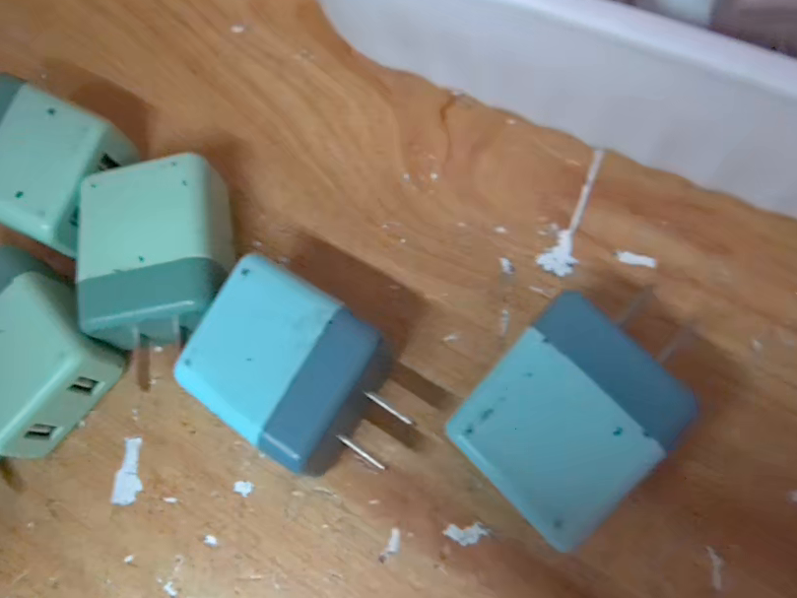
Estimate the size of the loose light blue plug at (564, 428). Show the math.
True size ~ 4.5 cm
Endpoints: (503, 496), (640, 346)
Size in the image = sqrt((640 - 503)**2 + (496 - 346)**2) = 203 px
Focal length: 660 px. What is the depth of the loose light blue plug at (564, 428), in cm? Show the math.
Depth = focal length * true size / size in the image = 660 * 4.5 / 203 = 14.6 cm
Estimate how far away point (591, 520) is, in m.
0.149
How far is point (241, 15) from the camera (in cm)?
22.6
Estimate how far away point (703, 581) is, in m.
0.164
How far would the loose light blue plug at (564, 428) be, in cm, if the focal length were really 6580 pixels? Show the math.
Depth = focal length * true size / size in the image = 6580 * 4.5 / 203 = 145.9 cm
